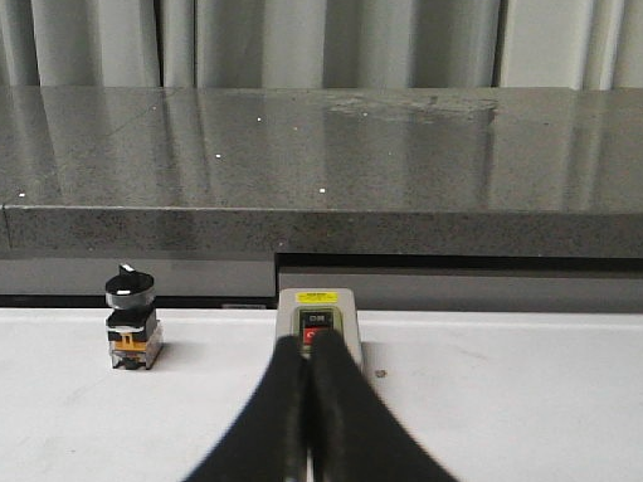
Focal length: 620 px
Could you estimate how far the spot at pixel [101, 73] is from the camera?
Estimated at 1110 millimeters.
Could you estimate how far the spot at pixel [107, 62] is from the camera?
Estimated at 1091 millimeters.
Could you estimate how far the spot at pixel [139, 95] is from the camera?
Estimated at 1024 millimeters.
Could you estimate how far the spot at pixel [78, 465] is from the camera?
Estimated at 376 millimeters.
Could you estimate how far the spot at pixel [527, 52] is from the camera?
Estimated at 1079 millimeters.
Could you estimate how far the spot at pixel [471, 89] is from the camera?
Estimated at 1069 millimeters.
